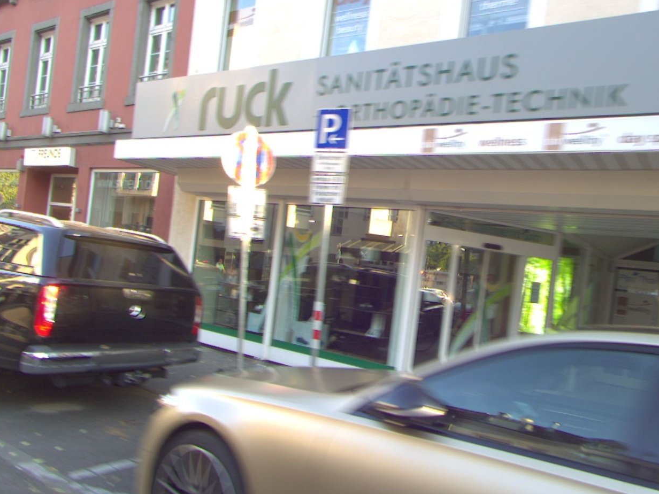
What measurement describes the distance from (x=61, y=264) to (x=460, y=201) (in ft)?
13.8

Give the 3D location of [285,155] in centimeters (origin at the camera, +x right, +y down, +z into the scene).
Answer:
(-54, -110, 690)

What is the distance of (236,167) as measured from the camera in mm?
6147

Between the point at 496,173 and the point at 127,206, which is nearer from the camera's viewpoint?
the point at 496,173

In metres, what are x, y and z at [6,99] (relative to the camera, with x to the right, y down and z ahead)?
(-8.35, -3.65, 15.22)

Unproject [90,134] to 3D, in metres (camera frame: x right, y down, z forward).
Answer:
(-5.07, -2.29, 12.24)

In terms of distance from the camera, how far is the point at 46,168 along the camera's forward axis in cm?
1352

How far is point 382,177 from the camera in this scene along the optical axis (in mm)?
6963

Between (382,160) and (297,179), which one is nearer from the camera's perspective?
(382,160)

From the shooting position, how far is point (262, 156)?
20.7ft

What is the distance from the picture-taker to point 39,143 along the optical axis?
13674 millimetres

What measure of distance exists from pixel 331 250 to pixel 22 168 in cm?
780

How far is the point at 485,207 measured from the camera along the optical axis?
6256mm

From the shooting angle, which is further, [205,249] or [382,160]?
[205,249]

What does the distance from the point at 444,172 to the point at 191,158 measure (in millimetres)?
3785

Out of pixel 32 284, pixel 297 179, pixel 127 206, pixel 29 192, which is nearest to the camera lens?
pixel 32 284

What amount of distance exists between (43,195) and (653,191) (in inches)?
552

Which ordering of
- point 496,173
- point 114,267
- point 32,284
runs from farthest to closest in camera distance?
point 496,173 > point 114,267 > point 32,284

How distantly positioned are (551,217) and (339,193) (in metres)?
2.58

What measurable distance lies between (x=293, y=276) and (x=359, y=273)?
631 cm

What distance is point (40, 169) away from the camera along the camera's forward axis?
13720mm

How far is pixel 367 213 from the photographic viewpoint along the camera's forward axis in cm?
831

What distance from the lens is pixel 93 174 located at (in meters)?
12.4
